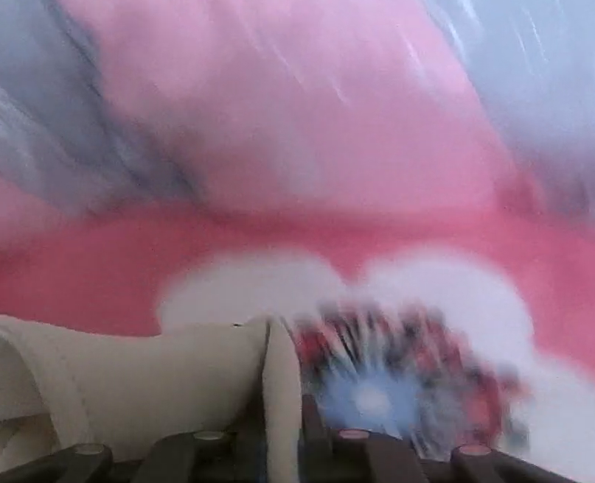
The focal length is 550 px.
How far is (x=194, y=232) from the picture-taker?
1.037 feet

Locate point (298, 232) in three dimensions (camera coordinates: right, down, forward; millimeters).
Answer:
(0, -5, 309)

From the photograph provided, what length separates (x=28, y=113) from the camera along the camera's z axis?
27.4 cm

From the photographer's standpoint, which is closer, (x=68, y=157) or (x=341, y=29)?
(x=341, y=29)

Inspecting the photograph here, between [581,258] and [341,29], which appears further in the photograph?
[581,258]

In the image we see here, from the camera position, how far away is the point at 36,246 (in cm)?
30.2

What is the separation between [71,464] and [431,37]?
20.2 cm

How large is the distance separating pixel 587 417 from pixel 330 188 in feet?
0.53

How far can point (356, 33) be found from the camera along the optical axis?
218mm

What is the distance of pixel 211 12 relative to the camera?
226mm

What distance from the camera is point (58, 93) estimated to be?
0.28m

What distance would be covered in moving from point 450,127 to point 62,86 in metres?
0.20

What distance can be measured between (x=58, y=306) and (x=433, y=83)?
0.680ft

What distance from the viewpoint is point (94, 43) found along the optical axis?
0.26 metres

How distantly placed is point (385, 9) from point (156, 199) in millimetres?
190

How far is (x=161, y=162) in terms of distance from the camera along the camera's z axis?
313 millimetres

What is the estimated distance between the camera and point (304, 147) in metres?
0.26

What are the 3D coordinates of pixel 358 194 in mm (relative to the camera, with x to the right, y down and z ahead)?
(31, -24, 278)

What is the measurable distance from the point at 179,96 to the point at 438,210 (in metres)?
0.14

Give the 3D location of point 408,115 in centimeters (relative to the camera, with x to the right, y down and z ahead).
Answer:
(4.9, -5.6, 23.7)
